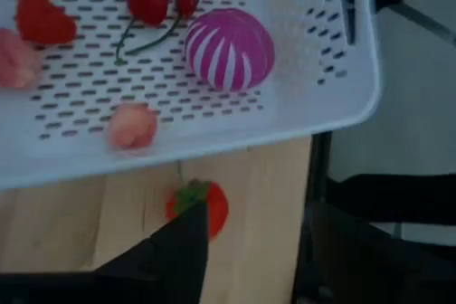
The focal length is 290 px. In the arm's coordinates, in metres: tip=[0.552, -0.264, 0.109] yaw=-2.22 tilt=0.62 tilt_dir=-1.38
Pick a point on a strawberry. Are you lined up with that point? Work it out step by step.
Strawberry: at (216, 206)
Going straight down, the gripper lands at: (186, 206)
Gap right in the image ≈ 0.008 m
Gap up in the image ≈ 0.001 m
Image right, in the arm's axes = (cos(yaw), sin(yaw)) = (cos(-2.22), sin(-2.22)) = (-0.605, -0.797)
Image up, in the arm's axes = (-sin(yaw), cos(yaw)) = (0.797, -0.605)
Move = gap right * image right + gap up * image up = 0.008 * (-0.605, -0.797) + 0.001 * (0.797, -0.605) = (-0.004, -0.007) m
Target = tip + move = (0.552, -0.264) + (-0.004, -0.007) = (0.548, -0.271) m
Length of the move = sqrt((-0.004)^2 + (-0.007)^2) = 0.008 m
Lined up (within 0.02 m)? 0.008 < 0.02, so yes
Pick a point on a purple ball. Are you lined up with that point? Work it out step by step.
Purple ball: at (229, 49)
Going straight down, the gripper lands at: (186, 206)
Gap right in the image ≈ 0.010 m
Gap up in the image ≈ 0.092 m
Image right, in the arm's axes = (cos(yaw), sin(yaw)) = (cos(-2.22), sin(-2.22)) = (-0.605, -0.797)
Image up, in the arm's axes = (-sin(yaw), cos(yaw)) = (0.797, -0.605)
Move = gap right * image right + gap up * image up = 0.010 * (-0.605, -0.797) + 0.092 * (0.797, -0.605) = (0.067, -0.064) m
Target = tip + move = (0.552, -0.264) + (0.067, -0.064) = (0.619, -0.328) m
Length of the move = sqrt(0.067^2 + (-0.064)^2) = 0.093 m
Lined up (within 0.02 m)? 0.093 >= 0.02, so no
